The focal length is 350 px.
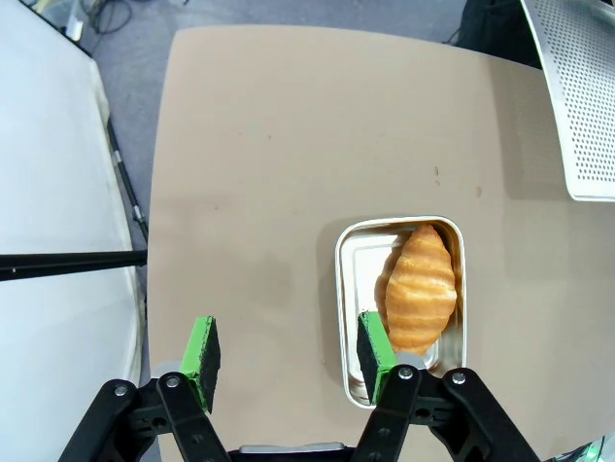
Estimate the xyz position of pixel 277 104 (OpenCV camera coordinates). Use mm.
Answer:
(-33, -140, 374)

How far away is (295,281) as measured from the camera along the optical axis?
0.368 meters

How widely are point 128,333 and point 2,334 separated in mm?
646

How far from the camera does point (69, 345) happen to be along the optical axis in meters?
0.739

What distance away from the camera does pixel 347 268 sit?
369 mm

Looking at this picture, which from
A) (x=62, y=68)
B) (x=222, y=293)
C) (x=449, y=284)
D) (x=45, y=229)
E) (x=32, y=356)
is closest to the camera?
(x=449, y=284)

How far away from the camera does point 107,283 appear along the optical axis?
3.340ft

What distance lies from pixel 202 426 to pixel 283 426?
1.087ft

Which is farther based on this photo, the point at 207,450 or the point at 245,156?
the point at 245,156

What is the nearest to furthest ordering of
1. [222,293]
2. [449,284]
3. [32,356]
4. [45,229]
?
[449,284], [222,293], [32,356], [45,229]

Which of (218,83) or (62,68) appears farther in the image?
(62,68)

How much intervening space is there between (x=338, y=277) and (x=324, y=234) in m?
0.048

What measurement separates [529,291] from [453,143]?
20.8 cm

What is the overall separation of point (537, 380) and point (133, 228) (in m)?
1.368

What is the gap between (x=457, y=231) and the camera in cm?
31.5

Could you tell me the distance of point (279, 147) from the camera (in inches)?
14.66

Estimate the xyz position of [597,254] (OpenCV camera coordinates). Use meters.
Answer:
(0.417, 0.031, 0.385)

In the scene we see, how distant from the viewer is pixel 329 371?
14.41 inches

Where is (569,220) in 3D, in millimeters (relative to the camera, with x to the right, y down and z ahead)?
(354, -16, 384)

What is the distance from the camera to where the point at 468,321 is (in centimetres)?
37.4

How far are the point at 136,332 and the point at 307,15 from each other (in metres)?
1.476

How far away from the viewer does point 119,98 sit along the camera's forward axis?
1.327m

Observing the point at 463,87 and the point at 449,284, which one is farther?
the point at 463,87
